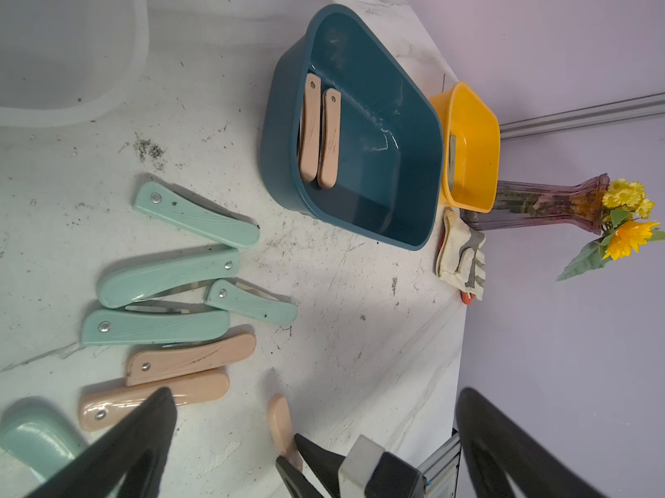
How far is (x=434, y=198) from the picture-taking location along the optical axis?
1.223ft

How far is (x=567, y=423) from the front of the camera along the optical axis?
2.043 feet

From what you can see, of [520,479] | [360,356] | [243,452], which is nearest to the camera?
[520,479]

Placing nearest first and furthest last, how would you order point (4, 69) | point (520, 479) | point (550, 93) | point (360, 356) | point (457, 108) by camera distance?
1. point (520, 479)
2. point (4, 69)
3. point (360, 356)
4. point (457, 108)
5. point (550, 93)

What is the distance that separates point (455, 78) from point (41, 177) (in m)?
0.616

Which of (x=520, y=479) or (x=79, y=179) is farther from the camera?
(x=79, y=179)

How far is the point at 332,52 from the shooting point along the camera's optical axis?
0.896 ft

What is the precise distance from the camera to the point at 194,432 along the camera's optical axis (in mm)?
230

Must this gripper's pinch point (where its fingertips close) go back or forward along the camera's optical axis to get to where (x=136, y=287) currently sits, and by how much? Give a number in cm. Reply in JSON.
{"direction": "forward", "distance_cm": 8.6}

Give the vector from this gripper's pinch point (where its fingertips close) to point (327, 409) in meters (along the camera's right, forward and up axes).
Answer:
(-0.003, 0.251, -0.136)

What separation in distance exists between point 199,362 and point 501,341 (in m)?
0.728

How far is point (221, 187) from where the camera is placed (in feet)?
0.749

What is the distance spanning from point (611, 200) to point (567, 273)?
147 mm

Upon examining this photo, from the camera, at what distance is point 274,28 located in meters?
0.251

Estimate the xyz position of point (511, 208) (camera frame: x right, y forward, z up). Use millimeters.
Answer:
(347, 563, 75)

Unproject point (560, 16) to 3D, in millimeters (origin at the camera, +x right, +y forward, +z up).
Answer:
(339, 430, 324)

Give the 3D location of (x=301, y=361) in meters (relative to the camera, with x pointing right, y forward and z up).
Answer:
(-0.035, 0.311, -0.117)

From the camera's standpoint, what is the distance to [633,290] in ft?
1.886

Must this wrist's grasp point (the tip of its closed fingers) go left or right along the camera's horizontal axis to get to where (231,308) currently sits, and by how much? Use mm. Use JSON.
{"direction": "left", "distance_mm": 82}

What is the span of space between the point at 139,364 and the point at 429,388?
53.3 centimetres

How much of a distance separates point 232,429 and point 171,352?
10.1 centimetres

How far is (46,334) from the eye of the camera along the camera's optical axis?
0.157 meters

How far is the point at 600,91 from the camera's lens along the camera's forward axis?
22.63 inches

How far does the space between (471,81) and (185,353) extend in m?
0.669

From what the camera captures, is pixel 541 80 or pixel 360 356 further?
pixel 541 80

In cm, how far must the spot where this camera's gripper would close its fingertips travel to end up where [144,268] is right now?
15.7

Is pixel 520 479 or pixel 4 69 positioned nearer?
pixel 520 479
